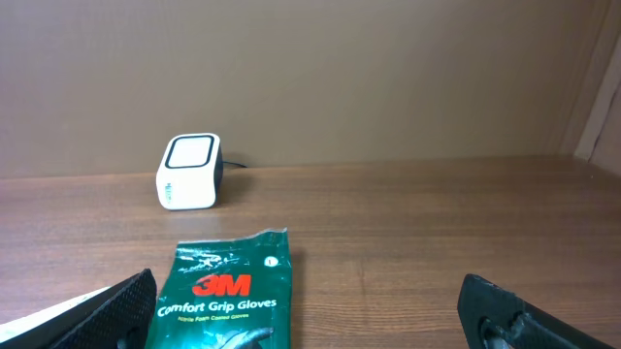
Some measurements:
<question>How far must the fingertips go to be at the scanner located at 189,172?
A: 21.4 centimeters
B: 42.8 centimeters
C: 85.7 centimeters
D: 171.5 centimeters</question>
<answer>B</answer>
